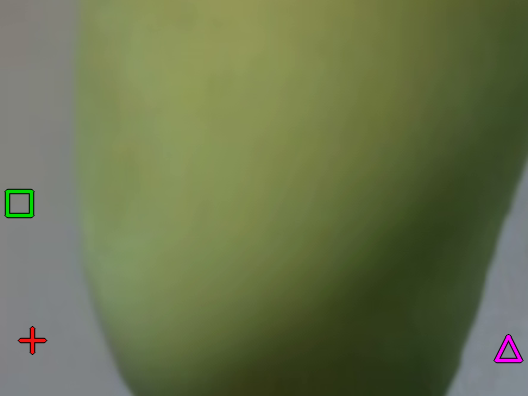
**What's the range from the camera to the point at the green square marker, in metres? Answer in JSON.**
{"value_m": 0.262}

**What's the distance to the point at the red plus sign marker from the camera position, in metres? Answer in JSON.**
{"value_m": 0.278}

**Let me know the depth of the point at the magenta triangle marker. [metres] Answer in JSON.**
{"value_m": 0.277}

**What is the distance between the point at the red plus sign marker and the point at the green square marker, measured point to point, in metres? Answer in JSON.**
{"value_m": 0.055}

